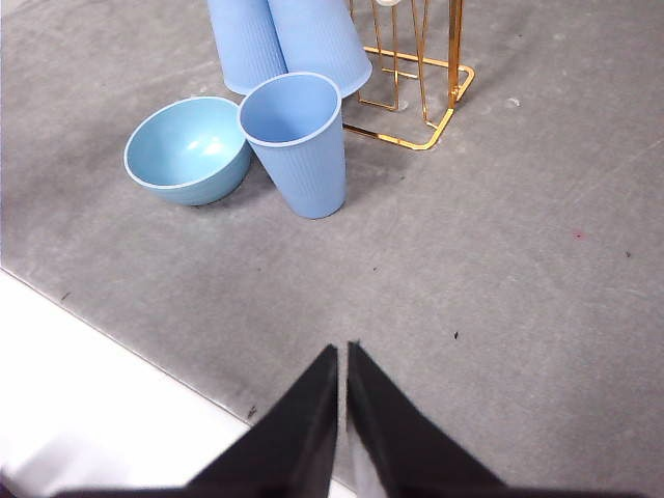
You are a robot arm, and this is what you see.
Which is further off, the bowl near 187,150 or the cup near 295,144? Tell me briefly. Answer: I'd go with the bowl.
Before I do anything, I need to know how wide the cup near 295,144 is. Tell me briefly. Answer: My estimate is 7.0 centimetres.
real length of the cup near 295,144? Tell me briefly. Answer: Roughly 12.0 centimetres at its longest.
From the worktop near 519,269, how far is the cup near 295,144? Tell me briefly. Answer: That's roughly 19.9 centimetres.
